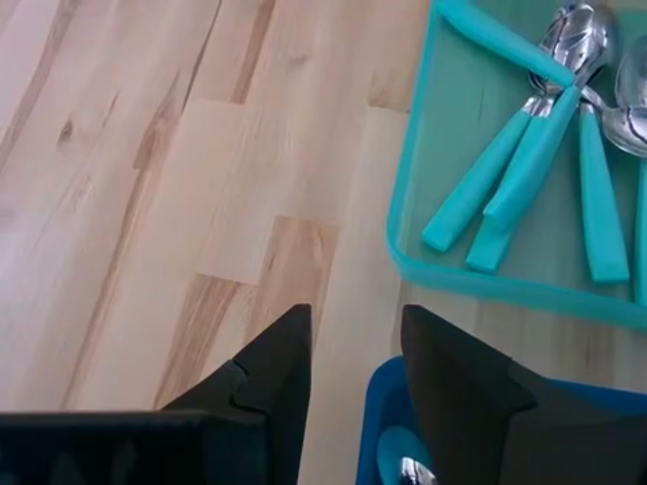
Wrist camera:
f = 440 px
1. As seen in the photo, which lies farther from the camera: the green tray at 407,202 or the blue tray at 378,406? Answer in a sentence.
Of the two, the green tray at 407,202 and the blue tray at 378,406, the farther is the green tray.
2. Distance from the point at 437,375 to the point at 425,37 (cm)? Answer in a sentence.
Going straight from the point at 425,37 to the point at 437,375 covers 30.5 cm.
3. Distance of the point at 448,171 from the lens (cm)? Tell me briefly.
The depth at the point at 448,171 is 28.9 cm.
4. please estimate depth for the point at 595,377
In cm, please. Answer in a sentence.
Measured from the camera, the point at 595,377 is 24.8 cm away.
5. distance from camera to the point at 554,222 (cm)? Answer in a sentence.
In camera coordinates, the point at 554,222 has a depth of 27.0 cm.
